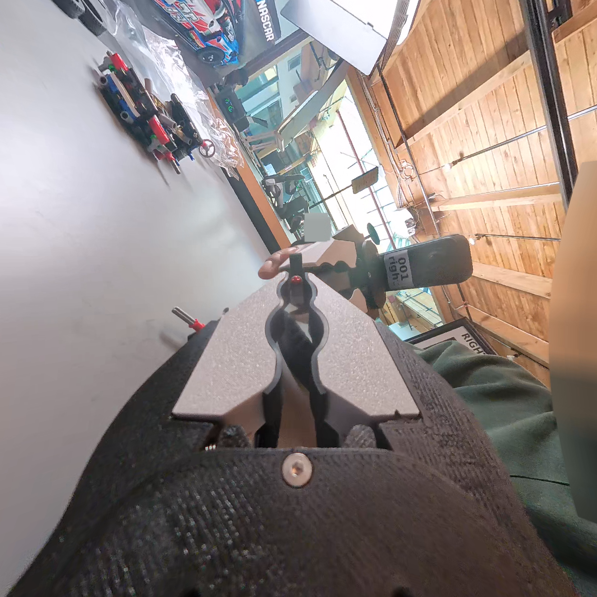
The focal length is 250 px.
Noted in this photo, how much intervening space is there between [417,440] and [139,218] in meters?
0.219

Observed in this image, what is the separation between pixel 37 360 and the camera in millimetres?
89

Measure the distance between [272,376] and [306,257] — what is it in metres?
0.113

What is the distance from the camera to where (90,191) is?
0.155m

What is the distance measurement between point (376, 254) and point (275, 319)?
20.6cm

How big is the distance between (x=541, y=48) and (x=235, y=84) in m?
2.972

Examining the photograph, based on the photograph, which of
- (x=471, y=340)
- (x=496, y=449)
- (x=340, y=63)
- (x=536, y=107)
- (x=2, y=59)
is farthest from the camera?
(x=536, y=107)

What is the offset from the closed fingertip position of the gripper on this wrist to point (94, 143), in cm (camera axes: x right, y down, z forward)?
(-15.0, -9.9, 3.1)

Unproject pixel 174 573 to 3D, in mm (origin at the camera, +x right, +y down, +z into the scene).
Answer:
(-19, 42, 38)

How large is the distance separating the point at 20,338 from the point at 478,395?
42.8cm

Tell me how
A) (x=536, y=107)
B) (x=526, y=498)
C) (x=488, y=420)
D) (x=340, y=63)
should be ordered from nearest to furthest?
(x=526, y=498)
(x=488, y=420)
(x=340, y=63)
(x=536, y=107)

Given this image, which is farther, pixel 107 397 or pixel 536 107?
pixel 536 107

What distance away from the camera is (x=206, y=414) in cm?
6.4

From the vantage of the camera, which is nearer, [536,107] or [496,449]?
[496,449]

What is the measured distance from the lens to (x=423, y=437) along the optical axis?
6.0 centimetres

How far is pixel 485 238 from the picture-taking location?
4.089 metres

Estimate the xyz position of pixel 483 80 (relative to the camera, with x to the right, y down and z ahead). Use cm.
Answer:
(211.1, -248.4, 286.1)

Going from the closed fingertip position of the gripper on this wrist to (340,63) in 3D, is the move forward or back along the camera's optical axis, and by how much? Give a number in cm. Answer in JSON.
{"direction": "forward", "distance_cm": 84.3}

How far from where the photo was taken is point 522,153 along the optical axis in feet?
9.414

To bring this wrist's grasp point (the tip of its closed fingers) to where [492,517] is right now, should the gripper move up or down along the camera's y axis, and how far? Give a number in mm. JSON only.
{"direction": "down", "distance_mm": 56}

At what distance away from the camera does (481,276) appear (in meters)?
4.237

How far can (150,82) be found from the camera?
26.2 centimetres

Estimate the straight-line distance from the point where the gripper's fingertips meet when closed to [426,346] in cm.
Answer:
80.9

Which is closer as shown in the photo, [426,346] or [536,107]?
[426,346]

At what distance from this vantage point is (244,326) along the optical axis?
0.093m

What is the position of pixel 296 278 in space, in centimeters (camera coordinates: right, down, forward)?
(-0.1, -1.1, 14.1)

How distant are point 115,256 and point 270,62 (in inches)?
225.88
